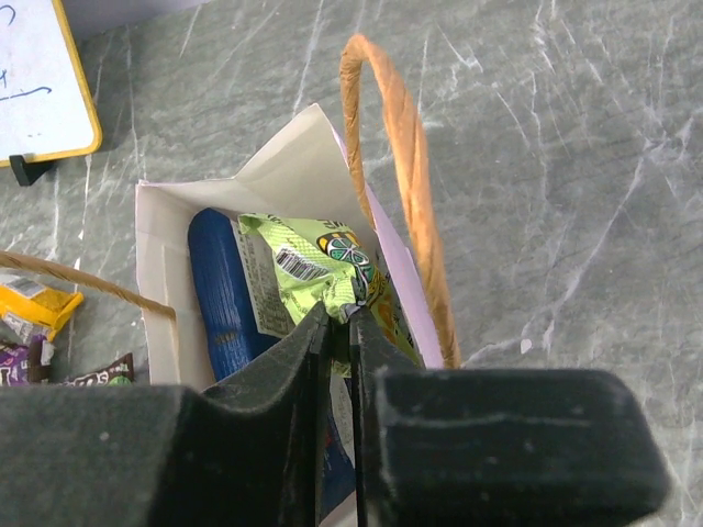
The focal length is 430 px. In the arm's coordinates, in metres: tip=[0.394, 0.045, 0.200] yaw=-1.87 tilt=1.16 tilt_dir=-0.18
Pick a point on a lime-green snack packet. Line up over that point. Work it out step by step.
Lime-green snack packet: pixel (321, 260)
Spot straight below the gripper: (350, 309)
Gap right in the image ~ -0.007 m
Gap up in the image ~ 0.016 m
Image right, in the arm's axes = (cos(yaw), sin(yaw)) = (cos(-1.87), sin(-1.87)) = (-0.295, -0.956)
Image up, in the arm's axes = (-sin(yaw), cos(yaw)) = (0.956, -0.295)
Move = gap right * image right + gap up * image up = -0.007 * (-0.295, -0.956) + 0.016 * (0.956, -0.295) = (0.017, 0.002) m
Goal = tip + move = (0.394, 0.045) + (0.017, 0.002) = (0.411, 0.047) m
Distance to move = sqrt(0.017**2 + 0.002**2) = 0.017 m
Already lined up (within 0.02 m)? 0.017 < 0.02, so yes
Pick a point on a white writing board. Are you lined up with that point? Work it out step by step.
White writing board: pixel (47, 109)
Spot straight below the gripper: (350, 309)
Gap right in the image ~ -0.344 m
Gap up in the image ~ 0.224 m
Image right, in the arm's axes = (cos(yaw), sin(yaw)) = (cos(-1.87), sin(-1.87)) = (-0.295, -0.956)
Image up, in the arm's axes = (-sin(yaw), cos(yaw)) = (0.956, -0.295)
Move = gap right * image right + gap up * image up = -0.344 * (-0.295, -0.956) + 0.224 * (0.956, -0.295) = (0.316, 0.263) m
Goal = tip + move = (0.394, 0.045) + (0.316, 0.263) = (0.710, 0.308) m
Distance to move = sqrt(0.316**2 + 0.263**2) = 0.411 m
Lined up (within 0.02 m)? 0.411 >= 0.02, so no
